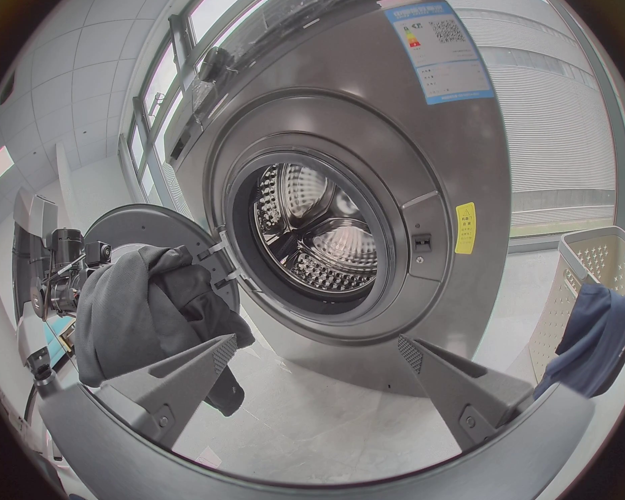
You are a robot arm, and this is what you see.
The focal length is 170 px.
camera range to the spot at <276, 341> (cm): 53
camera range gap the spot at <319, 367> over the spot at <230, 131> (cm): 26
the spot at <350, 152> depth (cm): 17
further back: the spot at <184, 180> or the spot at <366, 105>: spot at <184, 180>
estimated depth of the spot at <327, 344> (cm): 37
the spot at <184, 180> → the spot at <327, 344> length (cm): 52
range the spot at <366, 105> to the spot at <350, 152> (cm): 5
